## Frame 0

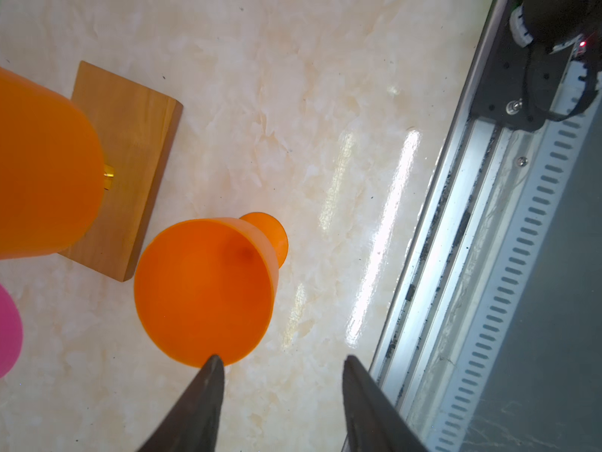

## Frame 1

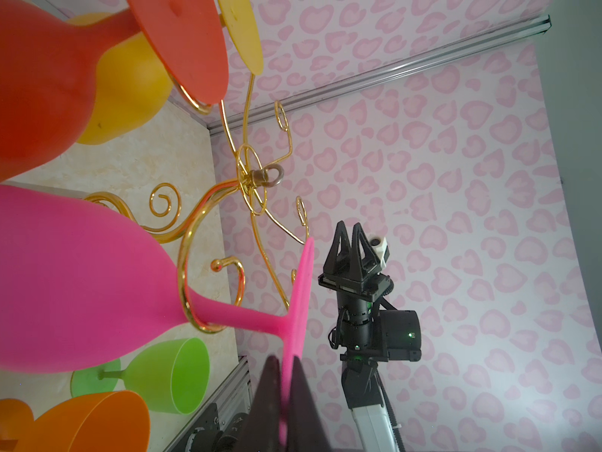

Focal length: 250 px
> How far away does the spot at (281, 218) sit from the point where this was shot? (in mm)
~829 mm.
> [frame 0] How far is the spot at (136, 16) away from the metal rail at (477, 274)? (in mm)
~484 mm.
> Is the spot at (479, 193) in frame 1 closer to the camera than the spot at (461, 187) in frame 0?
No.
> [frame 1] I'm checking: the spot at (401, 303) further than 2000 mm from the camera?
No.
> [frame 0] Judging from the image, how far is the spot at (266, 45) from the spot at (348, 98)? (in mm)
~110 mm.
